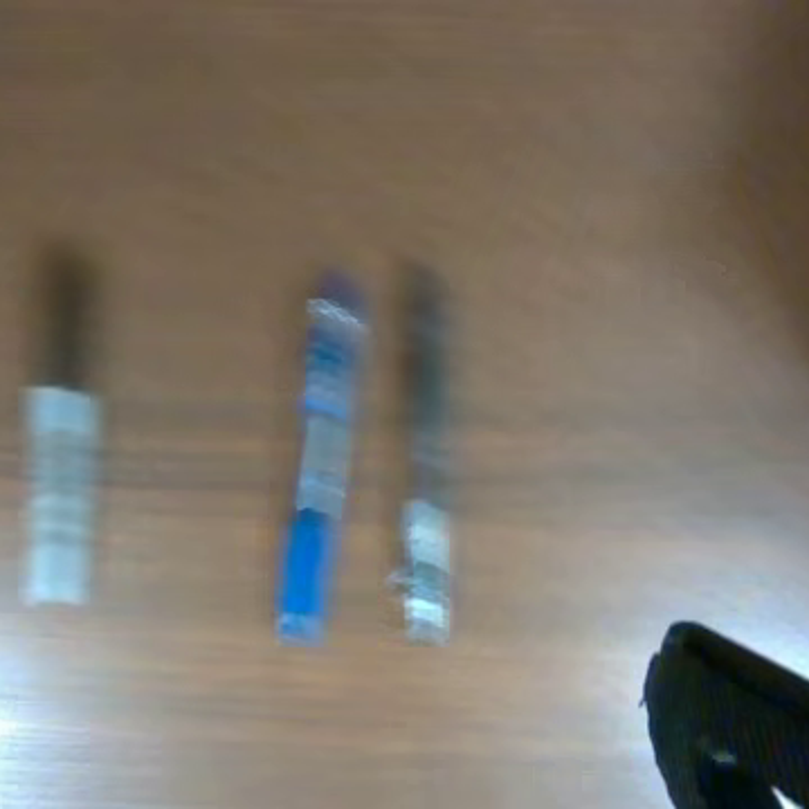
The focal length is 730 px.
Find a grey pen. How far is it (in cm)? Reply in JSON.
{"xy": [423, 580], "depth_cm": 29.4}
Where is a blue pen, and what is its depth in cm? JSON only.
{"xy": [338, 313], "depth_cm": 28.2}
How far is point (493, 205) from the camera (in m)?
0.273
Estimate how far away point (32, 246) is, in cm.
28.8
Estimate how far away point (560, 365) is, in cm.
27.9
